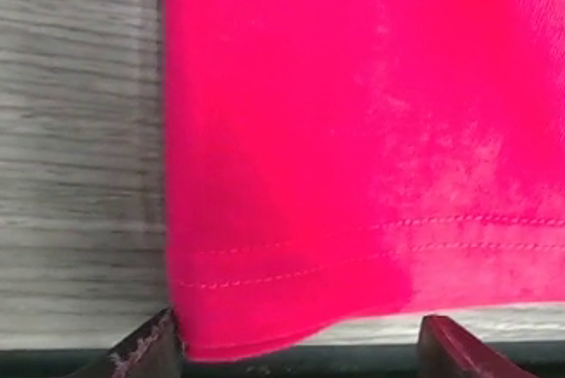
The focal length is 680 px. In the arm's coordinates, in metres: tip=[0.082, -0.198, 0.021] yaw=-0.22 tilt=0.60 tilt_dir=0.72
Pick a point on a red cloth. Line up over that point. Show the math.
Red cloth: at (483, 66)
Spot straight below the gripper: (303, 333)
Error right in the image ~ 0.039 m
Error up in the image ~ 0.056 m
Image right, in the arm's axes = (cos(yaw), sin(yaw)) = (cos(-0.22), sin(-0.22)) = (0.976, -0.218)
Image up, in the arm's axes = (-sin(yaw), cos(yaw)) = (0.218, 0.976)
Move = error right * image right + error up * image up = 0.039 * (0.976, -0.218) + 0.056 * (0.218, 0.976) = (0.050, 0.046) m
Target = tip + move = (0.082, -0.198) + (0.050, 0.046) = (0.132, -0.152) m
Length of the move = sqrt(0.050**2 + 0.046**2) = 0.068 m
Lined up before moving (within 0.02 m)? 0.068 >= 0.02, so no
